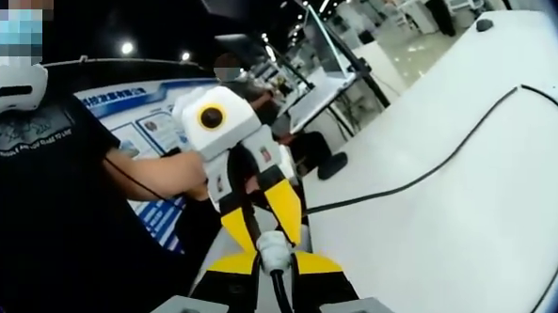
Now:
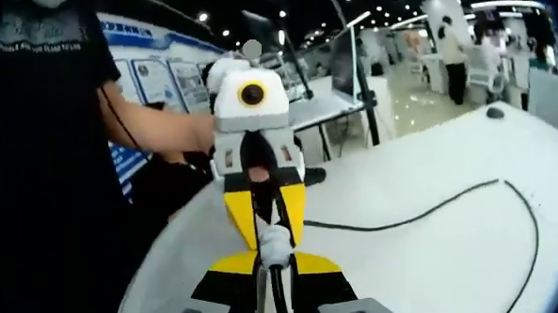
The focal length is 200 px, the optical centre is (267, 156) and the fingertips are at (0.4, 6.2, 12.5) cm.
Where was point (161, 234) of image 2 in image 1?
[200, 267]
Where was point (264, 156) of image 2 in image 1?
[248, 166]
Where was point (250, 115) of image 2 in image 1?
[220, 135]
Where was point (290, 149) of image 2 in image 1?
[269, 149]
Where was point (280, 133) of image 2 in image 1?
[257, 136]
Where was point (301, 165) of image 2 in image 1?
[283, 160]
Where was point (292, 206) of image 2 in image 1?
[281, 206]
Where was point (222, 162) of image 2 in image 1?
[215, 189]
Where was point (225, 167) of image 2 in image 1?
[218, 193]
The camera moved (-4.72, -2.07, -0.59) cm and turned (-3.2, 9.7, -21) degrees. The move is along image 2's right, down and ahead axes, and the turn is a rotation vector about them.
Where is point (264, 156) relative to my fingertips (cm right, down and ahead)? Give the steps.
Same point in image 1: (248, 166)
Lens distortion: small
Without the rotation = (248, 166) rotated by (3.2, -9.7, 21) degrees = (213, 141)
Shift in x = 213 - 264 = -51 px
Pixels from centre = 213 - 267 = -54 px
Depth = (focal length * move right - pixels from centre * move ahead) / shift = (200 * (-4.72) - (-54) * (-0.59)) / (-51) = (-944 - 31.86) / (-51) = -975.86 / (-51) = 19.1 cm
Right of the camera = (x - centre x) * depth / focal length = (264 - 267) * 19.1 / 200 = -0.3 cm
Down from the camera = (y - centre y) * depth / focal length = (156 - 156) * 19.1 / 200 = 0.0 cm
Offset = (right, down, depth) - fingertips = (-0.3, 0.0, 19.1) - (0.4, 6.2, 12.5) = (-0.7, -6.2, 6.6) cm
Would the fingertips close on that exact spot? no
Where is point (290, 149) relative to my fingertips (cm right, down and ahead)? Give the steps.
Same point in image 1: (269, 149)
Lens distortion: small
Without the rotation = (269, 149) rotated by (3.2, -9.7, 21) degrees = (240, 133)
Shift in x = 240 - 290 = -50 px
Pixels from centre = 240 - 267 = -27 px
Depth = (focal length * move right - pixels from centre * move ahead) / shift = (200 * (-4.72) - (-27) * (-0.59)) / (-50) = (-944 - 15.93) / (-50) = -959.93 / (-50) = 19.2 cm
Right of the camera = (x - centre x) * depth / focal length = (290 - 267) * 19.2 / 200 = 2.2 cm
Down from the camera = (y - centre y) * depth / focal length = (149 - 156) * 19.2 / 200 = -0.7 cm
Offset = (right, down, depth) - fingertips = (2.2, -0.7, 19.2) - (0.4, 6.2, 12.5) = (1.8, -6.9, 6.7) cm
Would the fingertips close on that exact spot? no
